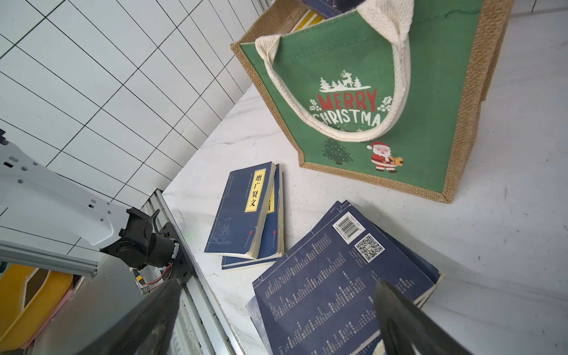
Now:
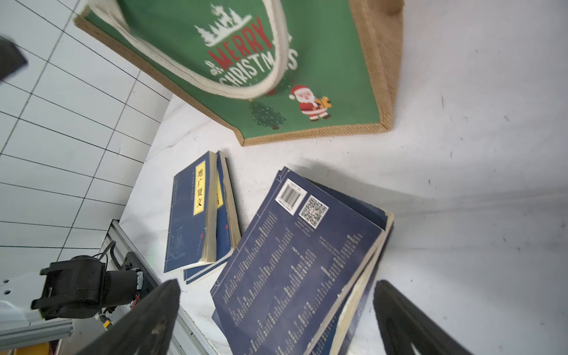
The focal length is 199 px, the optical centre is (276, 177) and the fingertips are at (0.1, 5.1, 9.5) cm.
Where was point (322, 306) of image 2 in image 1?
[364, 329]
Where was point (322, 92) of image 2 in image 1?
[399, 153]
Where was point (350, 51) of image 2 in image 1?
[441, 136]
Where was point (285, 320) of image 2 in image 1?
[324, 330]
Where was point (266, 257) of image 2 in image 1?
[315, 272]
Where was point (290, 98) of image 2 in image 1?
[367, 147]
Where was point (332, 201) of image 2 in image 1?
[390, 244]
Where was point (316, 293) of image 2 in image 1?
[360, 317]
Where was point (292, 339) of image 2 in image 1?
[329, 348]
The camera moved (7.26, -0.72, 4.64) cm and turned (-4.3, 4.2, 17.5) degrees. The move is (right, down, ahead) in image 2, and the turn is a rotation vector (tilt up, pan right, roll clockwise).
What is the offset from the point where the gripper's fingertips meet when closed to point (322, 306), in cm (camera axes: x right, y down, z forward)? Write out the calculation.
Same point in image 1: (364, 329)
Lens distortion: small
With the camera's turn undone = (364, 329) rotated by (4.3, -4.2, -17.5) degrees = (379, 274)
Shift in x = 379 - 322 = 57 px
Pixels from centre = 379 - 276 = 103 px
Depth = (focal length * move right - pixels from centre * move ahead) / shift = (199 * 7.26 - 103 * 4.64) / 57 = (1444.74 - 477.92) / 57 = 966.82 / 57 = 17.0 cm
Right of the camera ≈ 3.9 cm
Down from the camera ≈ 10.3 cm
From the fingertips = (right, down, depth) - fingertips = (3.9, 10.3, 17.0) - (0.1, 5.1, 9.5) = (3.8, 5.2, 7.5) cm
Between the fingers? no
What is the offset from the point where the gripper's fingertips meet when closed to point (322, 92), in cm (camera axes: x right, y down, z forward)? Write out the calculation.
Same point in image 1: (399, 153)
Lens distortion: small
With the camera's turn undone = (399, 153) rotated by (4.3, -4.2, -17.5) degrees = (367, 106)
Shift in x = 367 - 322 = 45 px
Pixels from centre = 367 - 276 = 91 px
Depth = (focal length * move right - pixels from centre * move ahead) / shift = (199 * 7.26 - 91 * 4.64) / 45 = (1444.74 - 422.24) / 45 = 1022.5 / 45 = 22.7 cm
Right of the camera ≈ 5.3 cm
Down from the camera ≈ -9.1 cm
From the fingertips = (right, down, depth) - fingertips = (5.3, -9.1, 22.7) - (0.1, 5.1, 9.5) = (5.2, -14.2, 13.2) cm
Between the fingers? no
